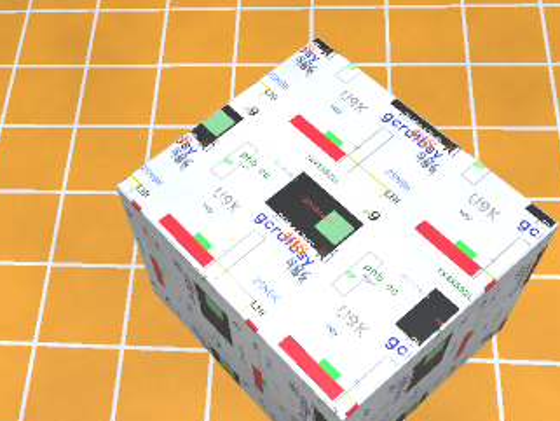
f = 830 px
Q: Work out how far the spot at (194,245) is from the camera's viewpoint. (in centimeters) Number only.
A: 25.0
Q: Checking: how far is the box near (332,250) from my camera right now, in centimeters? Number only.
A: 24.8
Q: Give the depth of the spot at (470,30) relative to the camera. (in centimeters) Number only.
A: 39.8
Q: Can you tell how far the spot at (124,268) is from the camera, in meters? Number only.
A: 0.338
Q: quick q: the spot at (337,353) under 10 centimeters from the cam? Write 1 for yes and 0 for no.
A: 0
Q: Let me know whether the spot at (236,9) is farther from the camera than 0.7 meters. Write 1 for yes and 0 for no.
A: 0
